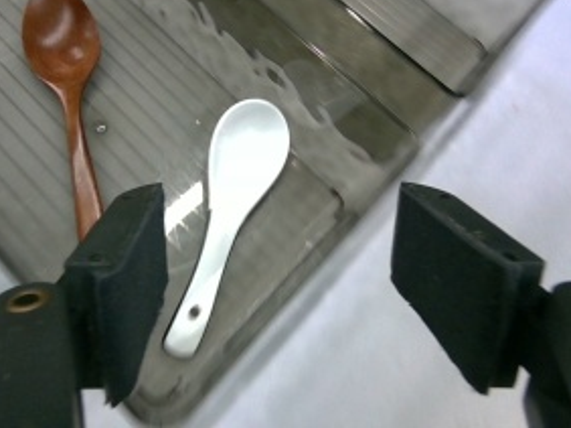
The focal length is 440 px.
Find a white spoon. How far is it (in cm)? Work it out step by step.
Pixel: (250, 149)
Opposite edges: (180, 355), (264, 101)
Span in pixels = sqrt((264 - 180)^2 + (355 - 101)^2) = 268 px
Actual span ≈ 13.6 cm
Depth = focal length * actual span / span in pixels = 440 * 13.6 / 268 = 22.3 cm
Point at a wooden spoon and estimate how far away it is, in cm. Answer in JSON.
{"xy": [61, 39], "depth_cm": 23.7}
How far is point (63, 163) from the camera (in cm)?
23.1
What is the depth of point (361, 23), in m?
0.32
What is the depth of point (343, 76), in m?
0.29
